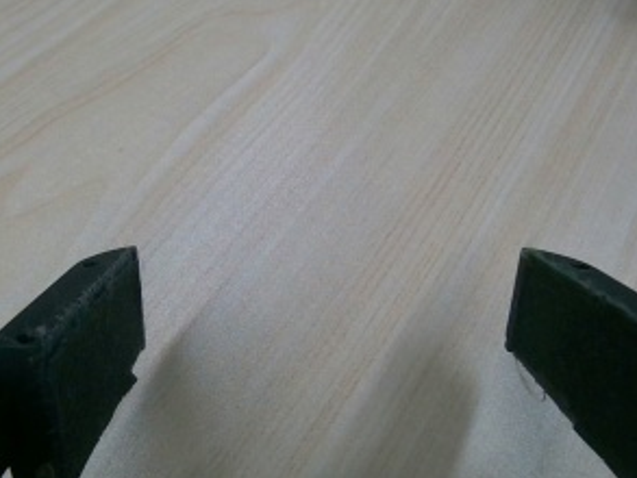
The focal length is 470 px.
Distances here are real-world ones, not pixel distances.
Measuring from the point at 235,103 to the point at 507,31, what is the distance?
0.105 meters

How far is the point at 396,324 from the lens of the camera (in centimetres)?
12.1

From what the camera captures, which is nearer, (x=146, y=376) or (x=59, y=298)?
(x=59, y=298)

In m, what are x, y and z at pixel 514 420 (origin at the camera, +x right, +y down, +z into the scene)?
(0.046, 0.043, 0.113)

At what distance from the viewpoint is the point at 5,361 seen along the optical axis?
60 millimetres

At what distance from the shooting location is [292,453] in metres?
0.105

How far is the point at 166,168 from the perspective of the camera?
5.36 inches

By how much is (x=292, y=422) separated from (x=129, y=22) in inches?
5.72

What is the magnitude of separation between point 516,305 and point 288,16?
5.18 inches

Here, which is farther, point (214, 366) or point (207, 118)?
point (207, 118)

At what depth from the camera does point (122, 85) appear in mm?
149

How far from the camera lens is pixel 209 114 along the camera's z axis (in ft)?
0.483

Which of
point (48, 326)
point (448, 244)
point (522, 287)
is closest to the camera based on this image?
point (48, 326)

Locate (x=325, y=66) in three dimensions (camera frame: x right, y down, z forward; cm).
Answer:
(0.2, -5.9, 16.2)

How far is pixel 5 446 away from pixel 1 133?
0.110 metres

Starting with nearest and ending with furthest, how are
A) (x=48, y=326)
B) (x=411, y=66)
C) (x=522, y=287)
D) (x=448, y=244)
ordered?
(x=48, y=326) → (x=522, y=287) → (x=448, y=244) → (x=411, y=66)

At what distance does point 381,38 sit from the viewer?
171mm

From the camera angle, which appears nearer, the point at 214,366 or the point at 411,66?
the point at 214,366

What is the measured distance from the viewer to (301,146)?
0.144 m

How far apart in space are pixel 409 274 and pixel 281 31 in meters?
0.100

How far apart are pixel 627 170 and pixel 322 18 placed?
0.113 metres

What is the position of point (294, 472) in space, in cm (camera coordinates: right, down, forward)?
(-0.5, 5.1, 10.3)

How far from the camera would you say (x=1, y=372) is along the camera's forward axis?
60mm
